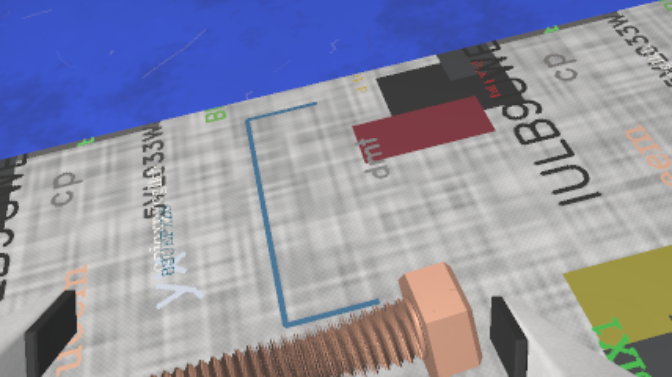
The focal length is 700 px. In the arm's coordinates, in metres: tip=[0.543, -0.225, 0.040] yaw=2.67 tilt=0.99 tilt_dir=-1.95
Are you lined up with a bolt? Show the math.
Bolt: pixel (369, 340)
Where the gripper would land if it went straight down: (294, 349)
Error right in the picture ≈ 0.018 m
Error up in the picture ≈ 0.001 m
Picture right, in the arm's axes = (cos(yaw), sin(yaw)) = (cos(2.67), sin(2.67)) = (-0.891, 0.454)
Picture up, in the arm's axes = (-sin(yaw), cos(yaw)) = (-0.454, -0.891)
Move = error right × picture right + error up × picture up = 0.018 × (-0.891, 0.454) + 0.001 × (-0.454, -0.891) = (-0.016, 0.007) m
Goal = tip + move = (0.543, -0.225) + (-0.016, 0.007) = (0.527, -0.218) m
Distance to move = √((-0.016)² + 0.007²) = 0.017 m
Lined up (within 0.02 m)? 0.017 < 0.02, so yes
